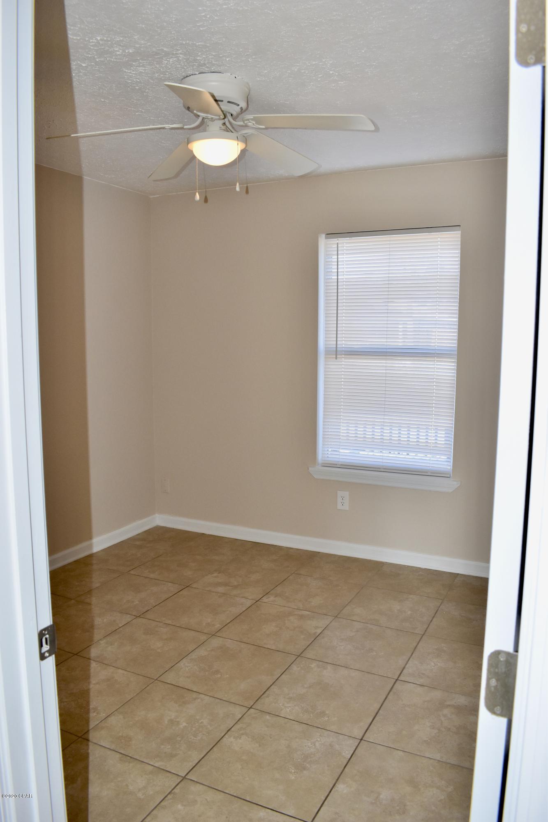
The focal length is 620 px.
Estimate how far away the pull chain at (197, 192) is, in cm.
259.6
